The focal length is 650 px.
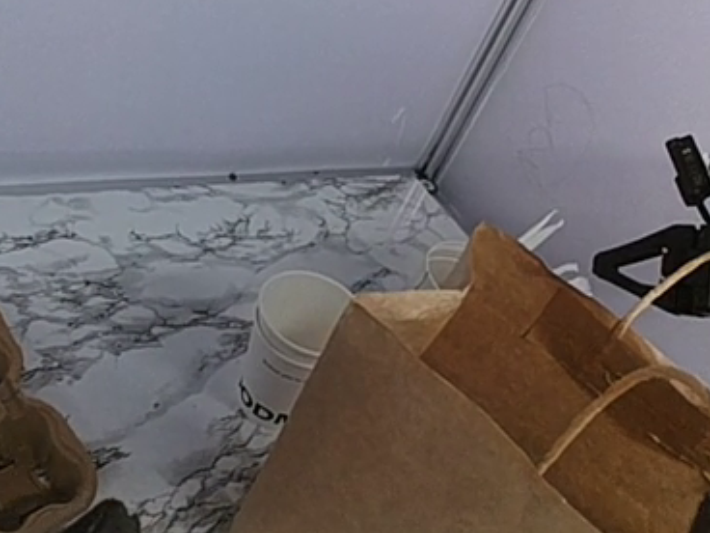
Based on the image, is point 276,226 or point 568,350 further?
point 276,226

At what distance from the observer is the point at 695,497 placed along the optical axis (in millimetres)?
319

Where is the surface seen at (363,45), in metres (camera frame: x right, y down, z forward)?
(0.009, -0.279, 0.794)

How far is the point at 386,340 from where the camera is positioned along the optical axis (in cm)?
24.6

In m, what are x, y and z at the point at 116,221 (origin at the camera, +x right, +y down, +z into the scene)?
(-0.257, -0.045, 0.671)

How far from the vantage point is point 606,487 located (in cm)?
35.4

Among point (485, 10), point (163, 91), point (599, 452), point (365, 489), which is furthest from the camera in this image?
point (485, 10)

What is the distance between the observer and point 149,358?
0.564m

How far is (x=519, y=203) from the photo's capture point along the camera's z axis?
36.60 inches

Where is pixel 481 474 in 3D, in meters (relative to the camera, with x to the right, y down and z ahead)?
(0.046, 0.078, 0.233)

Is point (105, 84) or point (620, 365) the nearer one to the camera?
point (620, 365)

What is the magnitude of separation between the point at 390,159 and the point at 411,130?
0.056 metres

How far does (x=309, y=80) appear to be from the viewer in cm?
79.3

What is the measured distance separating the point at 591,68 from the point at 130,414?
0.695 meters

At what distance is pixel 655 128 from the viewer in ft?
2.427

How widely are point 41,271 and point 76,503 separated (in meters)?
0.265

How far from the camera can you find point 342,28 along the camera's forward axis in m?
0.756

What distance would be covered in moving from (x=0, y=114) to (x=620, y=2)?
753 millimetres

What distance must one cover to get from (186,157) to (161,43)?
16.6 cm

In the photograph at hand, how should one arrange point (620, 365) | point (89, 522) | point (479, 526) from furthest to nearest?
point (620, 365) > point (479, 526) > point (89, 522)

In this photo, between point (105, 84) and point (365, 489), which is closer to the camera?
point (365, 489)

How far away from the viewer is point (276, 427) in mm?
557

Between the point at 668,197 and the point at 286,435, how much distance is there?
62.6cm
